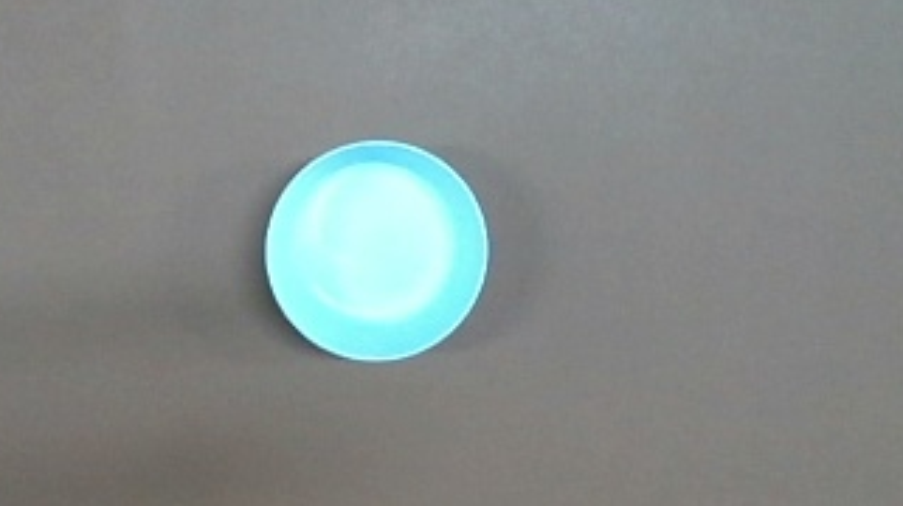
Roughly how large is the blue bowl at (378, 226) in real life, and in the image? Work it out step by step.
Physical span ≈ 12.1 cm
Opposite edges: (298, 329), (454, 174)
Apparent span = √((454 − 298)² + (329 − 174)²) = 220 px
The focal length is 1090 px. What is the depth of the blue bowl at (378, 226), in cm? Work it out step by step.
Distance = focal length × physical span / apparent span = 1090 × 12.1 / 220 = 60.0 cm
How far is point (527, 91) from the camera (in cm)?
60.4
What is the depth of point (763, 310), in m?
0.629
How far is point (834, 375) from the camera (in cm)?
63.6
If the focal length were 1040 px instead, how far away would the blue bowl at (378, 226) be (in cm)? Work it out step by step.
Distance = focal length × physical span / apparent span = 1040 × 12.1 / 220 = 57.2 cm
